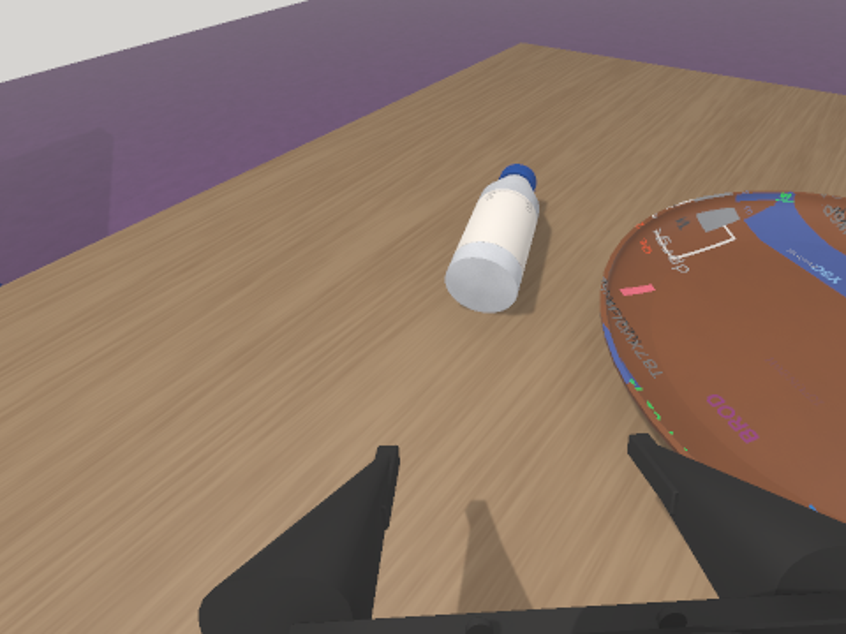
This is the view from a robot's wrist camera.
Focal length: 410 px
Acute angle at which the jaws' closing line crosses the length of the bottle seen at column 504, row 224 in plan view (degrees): 72 degrees
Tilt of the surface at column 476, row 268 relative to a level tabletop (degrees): 90 degrees
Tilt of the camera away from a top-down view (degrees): 43 degrees
